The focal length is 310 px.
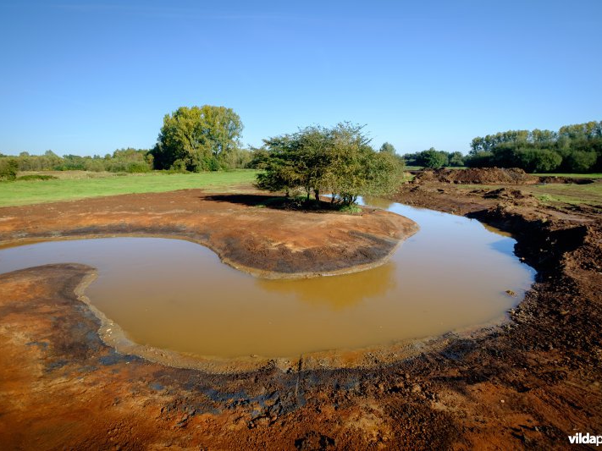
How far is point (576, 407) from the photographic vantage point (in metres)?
4.86

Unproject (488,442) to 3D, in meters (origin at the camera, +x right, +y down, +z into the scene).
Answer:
(2.50, 2.89, 4.19)

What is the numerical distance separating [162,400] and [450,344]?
5.91 meters

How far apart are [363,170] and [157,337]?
14884 mm

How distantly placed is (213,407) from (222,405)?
134mm

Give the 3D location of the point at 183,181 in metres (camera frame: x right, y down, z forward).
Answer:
(-16.34, -6.11, 42.63)

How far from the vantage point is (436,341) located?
708 centimetres

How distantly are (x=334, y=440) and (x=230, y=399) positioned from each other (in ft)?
6.07

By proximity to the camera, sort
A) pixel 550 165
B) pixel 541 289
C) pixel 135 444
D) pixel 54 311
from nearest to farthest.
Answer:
1. pixel 135 444
2. pixel 54 311
3. pixel 541 289
4. pixel 550 165

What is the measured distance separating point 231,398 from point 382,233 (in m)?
12.2

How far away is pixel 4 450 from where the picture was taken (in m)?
3.87

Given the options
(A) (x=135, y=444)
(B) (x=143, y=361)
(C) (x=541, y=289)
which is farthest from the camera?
(C) (x=541, y=289)

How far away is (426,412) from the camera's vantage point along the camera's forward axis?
188 inches

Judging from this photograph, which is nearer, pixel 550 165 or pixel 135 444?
pixel 135 444

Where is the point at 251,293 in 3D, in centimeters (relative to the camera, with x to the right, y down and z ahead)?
(-155, 213, 974)

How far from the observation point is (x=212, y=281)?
10656 mm

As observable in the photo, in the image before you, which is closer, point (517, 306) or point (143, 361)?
point (143, 361)

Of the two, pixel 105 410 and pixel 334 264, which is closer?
pixel 105 410

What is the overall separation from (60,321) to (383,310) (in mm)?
8274

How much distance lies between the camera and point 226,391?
17.5 feet

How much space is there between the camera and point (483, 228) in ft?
65.1

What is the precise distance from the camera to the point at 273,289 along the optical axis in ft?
33.0

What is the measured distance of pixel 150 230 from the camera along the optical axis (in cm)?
1728
